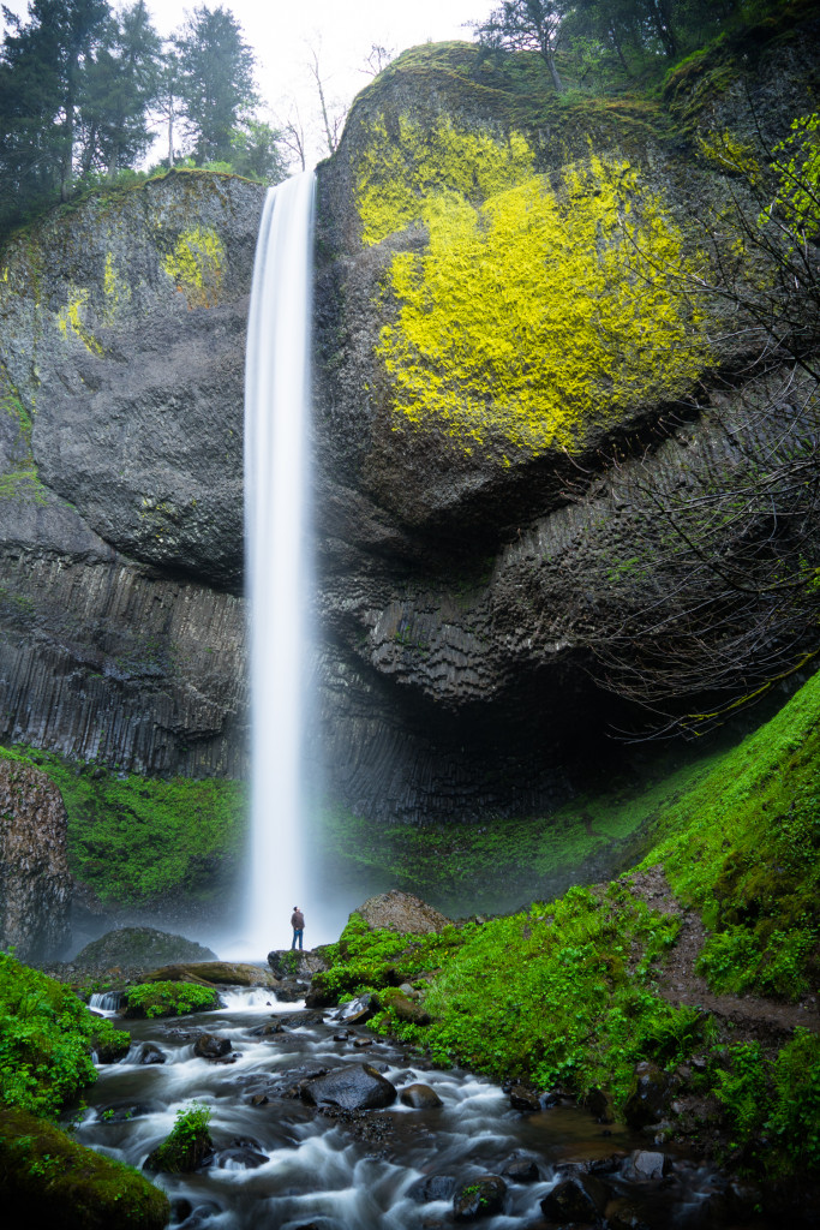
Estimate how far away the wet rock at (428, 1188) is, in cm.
471.9
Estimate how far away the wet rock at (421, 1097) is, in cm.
594.3
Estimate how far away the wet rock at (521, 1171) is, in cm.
471.1
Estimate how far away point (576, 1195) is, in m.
4.195
